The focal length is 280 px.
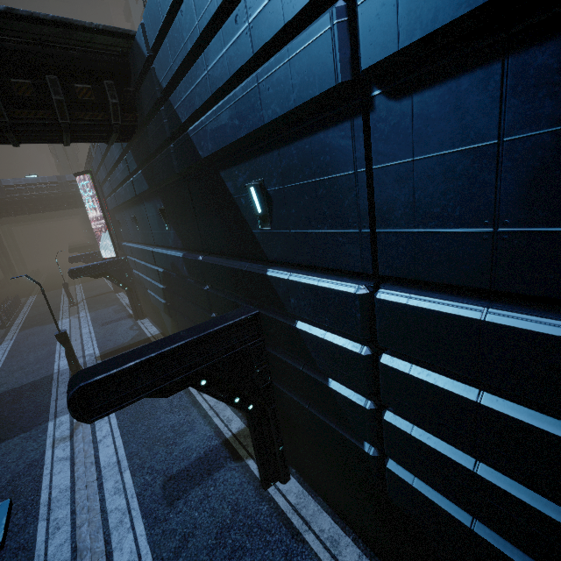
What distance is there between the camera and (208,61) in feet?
16.5

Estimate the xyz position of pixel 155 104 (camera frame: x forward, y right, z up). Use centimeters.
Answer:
(770, -343, 482)

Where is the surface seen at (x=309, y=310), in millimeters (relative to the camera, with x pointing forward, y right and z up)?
(4773, 500, -515)

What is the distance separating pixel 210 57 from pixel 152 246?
416 inches

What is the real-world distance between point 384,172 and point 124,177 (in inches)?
547

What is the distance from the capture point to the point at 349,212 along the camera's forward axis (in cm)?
380

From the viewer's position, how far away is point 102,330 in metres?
20.8

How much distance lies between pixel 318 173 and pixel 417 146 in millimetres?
1443

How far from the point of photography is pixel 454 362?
300 cm

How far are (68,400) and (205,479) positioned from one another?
5380mm

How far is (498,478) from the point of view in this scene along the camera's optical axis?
304cm

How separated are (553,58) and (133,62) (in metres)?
9.76

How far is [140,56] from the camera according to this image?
7.47 metres

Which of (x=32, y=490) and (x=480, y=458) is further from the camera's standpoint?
(x=32, y=490)

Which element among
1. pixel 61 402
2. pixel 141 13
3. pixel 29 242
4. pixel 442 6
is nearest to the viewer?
pixel 442 6

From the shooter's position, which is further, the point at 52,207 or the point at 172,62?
the point at 52,207

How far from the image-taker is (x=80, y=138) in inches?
371

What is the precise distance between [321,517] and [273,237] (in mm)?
6572

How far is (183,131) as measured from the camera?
696 cm

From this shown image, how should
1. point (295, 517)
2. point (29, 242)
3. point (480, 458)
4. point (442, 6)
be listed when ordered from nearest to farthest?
point (442, 6) < point (480, 458) < point (295, 517) < point (29, 242)

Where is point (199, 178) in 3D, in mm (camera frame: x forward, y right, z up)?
(7254, -2097, 2641)

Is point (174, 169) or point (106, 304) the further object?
point (106, 304)

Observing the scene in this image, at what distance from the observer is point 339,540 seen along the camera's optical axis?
609cm
